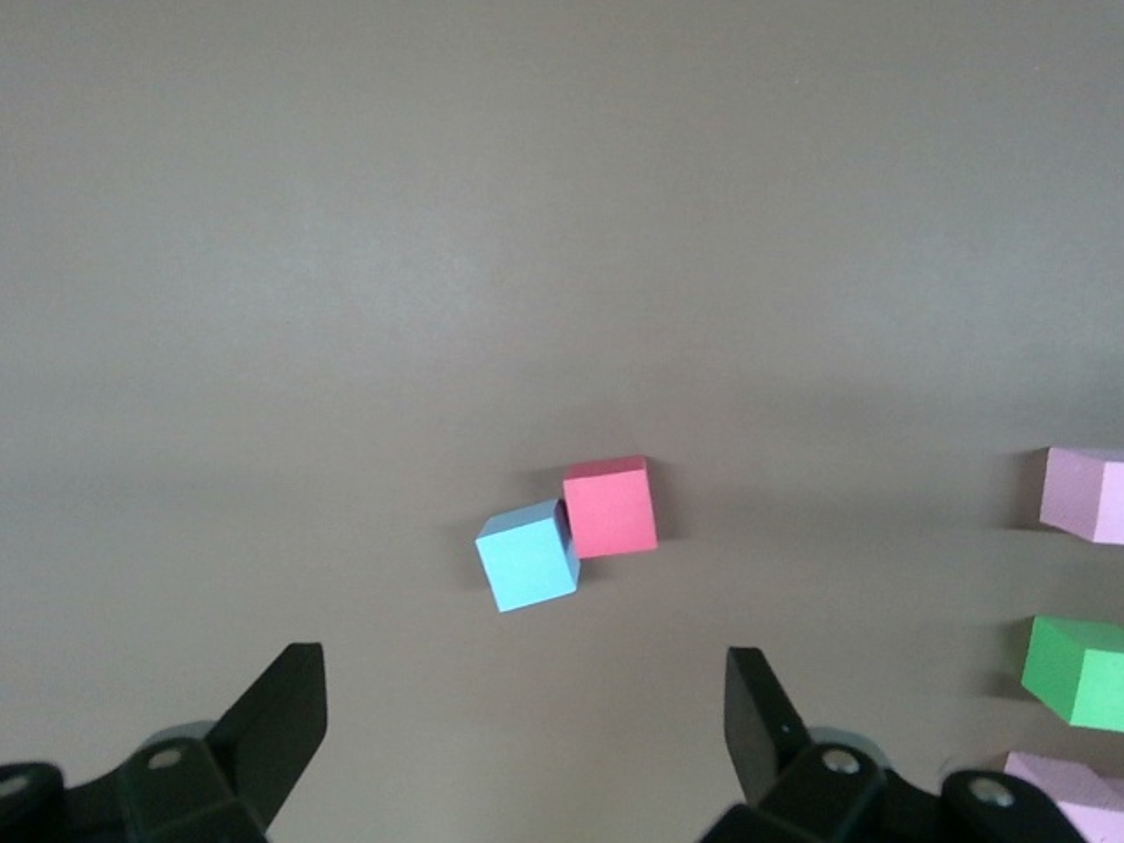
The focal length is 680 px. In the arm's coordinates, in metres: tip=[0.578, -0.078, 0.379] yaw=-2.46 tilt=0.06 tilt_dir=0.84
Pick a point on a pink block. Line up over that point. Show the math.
Pink block: pixel (606, 490)
Where the gripper would land: (584, 462)
Offset right in the picture: about 0.018 m
Offset up in the picture: about -0.014 m
Picture right, in the arm's axes = (cos(yaw), sin(yaw)) = (cos(-2.46), sin(-2.46)) = (-0.777, -0.630)
Picture up, in the arm's axes = (-sin(yaw), cos(yaw)) = (0.630, -0.777)
Move = offset right * picture right + offset up * picture up = 0.018 * (-0.777, -0.630) + (-0.014) * (0.630, -0.777) = (-0.023, 0.000) m
New position = tip + move = (0.578, -0.078) + (-0.023, 0.000) = (0.555, -0.078) m
Distance to move = sqrt((-0.023)^2 + 0.000^2) = 0.023 m
Already lined up (within 0.02 m)? 0.023 >= 0.02, so no
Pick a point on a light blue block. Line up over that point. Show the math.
Light blue block: pixel (524, 545)
Where the gripper would land: (584, 462)
Offset right in the picture: about -0.043 m
Offset up in the picture: about -0.055 m
Picture right, in the arm's axes = (cos(yaw), sin(yaw)) = (cos(-2.46), sin(-2.46)) = (-0.777, -0.630)
Picture up, in the arm's axes = (-sin(yaw), cos(yaw)) = (0.630, -0.777)
Move = offset right * picture right + offset up * picture up = -0.043 * (-0.777, -0.630) + (-0.055) * (0.630, -0.777) = (-0.001, 0.070) m
New position = tip + move = (0.578, -0.078) + (-0.001, 0.070) = (0.577, -0.008) m
Distance to move = sqrt((-0.001)^2 + 0.070^2) = 0.070 m
Already lined up (within 0.02 m)? 0.070 >= 0.02, so no
